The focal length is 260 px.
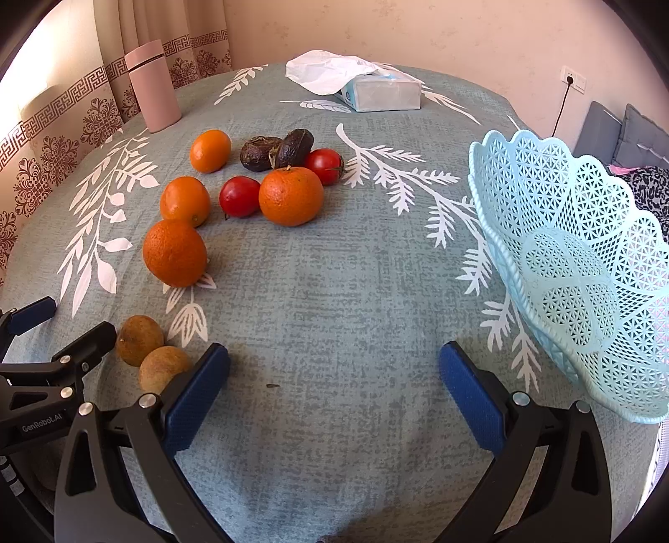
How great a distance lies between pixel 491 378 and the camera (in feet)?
0.24

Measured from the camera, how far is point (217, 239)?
15.5 cm

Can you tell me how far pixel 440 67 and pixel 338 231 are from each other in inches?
41.67

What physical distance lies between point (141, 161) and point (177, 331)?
263 mm

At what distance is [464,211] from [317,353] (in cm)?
13.8

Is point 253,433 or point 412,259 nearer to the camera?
point 253,433

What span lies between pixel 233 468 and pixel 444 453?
89mm

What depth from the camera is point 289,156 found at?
16.0cm

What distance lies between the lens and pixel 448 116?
0.866 ft

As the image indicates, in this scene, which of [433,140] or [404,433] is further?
[433,140]

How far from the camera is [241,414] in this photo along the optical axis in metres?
0.10

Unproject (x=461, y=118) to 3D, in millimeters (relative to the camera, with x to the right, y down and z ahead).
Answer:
(173, -207, 265)

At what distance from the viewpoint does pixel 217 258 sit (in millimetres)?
146

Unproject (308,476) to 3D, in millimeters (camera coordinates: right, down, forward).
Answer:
(-9, 81, 79)

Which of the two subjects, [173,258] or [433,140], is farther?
[433,140]

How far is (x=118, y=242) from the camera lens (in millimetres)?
160

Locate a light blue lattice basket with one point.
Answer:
[577, 267]

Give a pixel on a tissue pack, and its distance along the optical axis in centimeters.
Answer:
(376, 90), 24.0 centimeters

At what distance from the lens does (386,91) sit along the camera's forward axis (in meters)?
0.24
